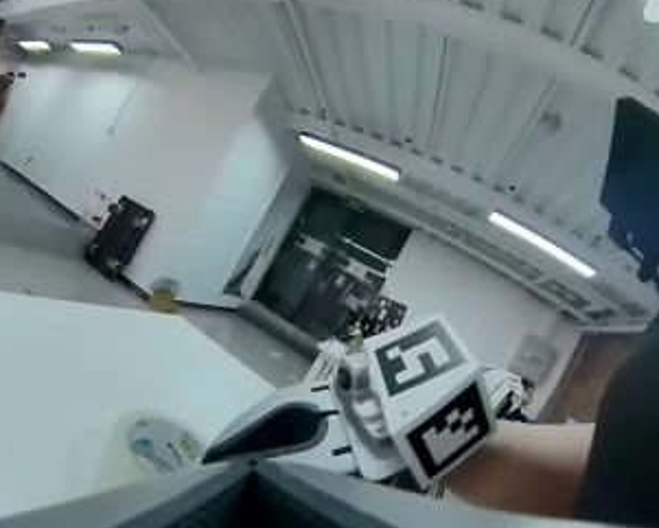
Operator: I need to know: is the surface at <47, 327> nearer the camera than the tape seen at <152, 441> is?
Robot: no
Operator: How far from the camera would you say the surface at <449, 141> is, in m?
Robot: 3.08
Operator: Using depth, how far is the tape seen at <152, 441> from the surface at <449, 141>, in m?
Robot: 3.39
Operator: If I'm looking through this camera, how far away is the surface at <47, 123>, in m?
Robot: 3.61
